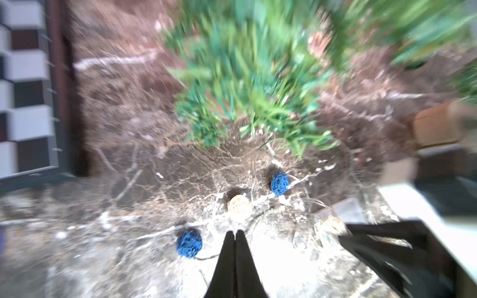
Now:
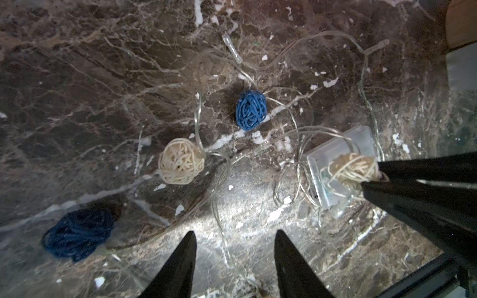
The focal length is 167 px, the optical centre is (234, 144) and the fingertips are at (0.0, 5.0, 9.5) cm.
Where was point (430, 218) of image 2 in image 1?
[374, 259]
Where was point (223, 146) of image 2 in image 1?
[261, 203]
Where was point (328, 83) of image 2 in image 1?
[328, 167]
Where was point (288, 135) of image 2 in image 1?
[302, 200]
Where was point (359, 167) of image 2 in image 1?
[333, 224]
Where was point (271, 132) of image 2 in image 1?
[290, 196]
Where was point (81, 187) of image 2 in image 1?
[186, 218]
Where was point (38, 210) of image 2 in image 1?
[165, 228]
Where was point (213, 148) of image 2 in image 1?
[255, 203]
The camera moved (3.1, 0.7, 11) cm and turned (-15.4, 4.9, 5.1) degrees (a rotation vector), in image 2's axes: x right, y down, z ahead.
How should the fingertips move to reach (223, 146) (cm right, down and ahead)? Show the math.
Match in image 1: (261, 203)
Lens distortion: small
Without the rotation = (261, 203) rotated by (15.4, -4.9, -5.1) degrees = (248, 154)
Disparity in x = 248 − 223 = 25 px
Pixels from centre = 248 − 234 = 14 px
Depth = (focal length × move right − pixels from centre × move ahead) / disparity = (167 × 3.1 − 14 × 11) / 25 = (517.7 − 154) / 25 = 363.7 / 25 = 14.5 cm
Right of the camera = (x − centre x) × depth / focal length = (223 − 234) × 14.5 / 167 = -1.0 cm
Down from the camera = (y − centre y) × depth / focal length = (146 − 144) × 14.5 / 167 = 0.2 cm
Offset = (right, down, depth) − fingertips = (-1.0, 0.2, 14.5) − (0.0, 5.0, 9.5) = (-1.0, -4.8, 5.0) cm
Between the fingers? no
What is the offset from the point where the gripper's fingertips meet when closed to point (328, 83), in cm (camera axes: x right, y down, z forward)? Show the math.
Match in image 1: (328, 167)
Lens distortion: small, but non-square pixels can throw off triangulation
Depth ≈ 17.7 cm
Right of the camera ≈ 10.0 cm
Down from the camera ≈ -6.1 cm
Offset = (right, down, depth) − fingertips = (10.0, -6.1, 17.7) − (0.0, 5.0, 9.5) = (10.0, -11.1, 8.2) cm
Between the fingers? no
